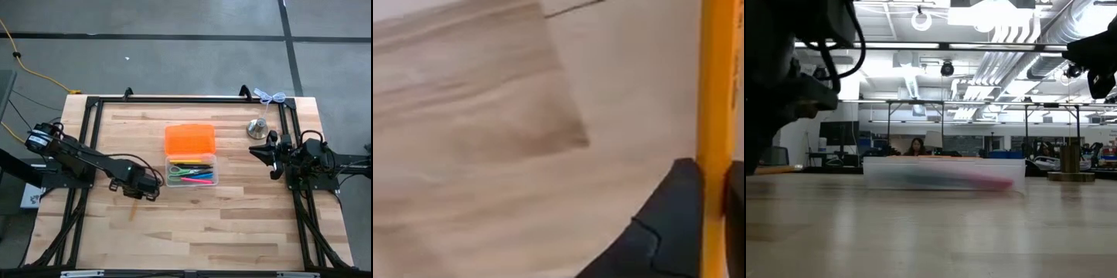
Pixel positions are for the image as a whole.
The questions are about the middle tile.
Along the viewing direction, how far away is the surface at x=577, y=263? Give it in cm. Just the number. 15
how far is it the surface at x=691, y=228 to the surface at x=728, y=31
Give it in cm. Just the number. 4
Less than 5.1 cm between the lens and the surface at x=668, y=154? No.
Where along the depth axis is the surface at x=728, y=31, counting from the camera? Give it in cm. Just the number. 8
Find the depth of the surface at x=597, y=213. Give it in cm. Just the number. 14
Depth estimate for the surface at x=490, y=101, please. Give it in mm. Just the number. 125
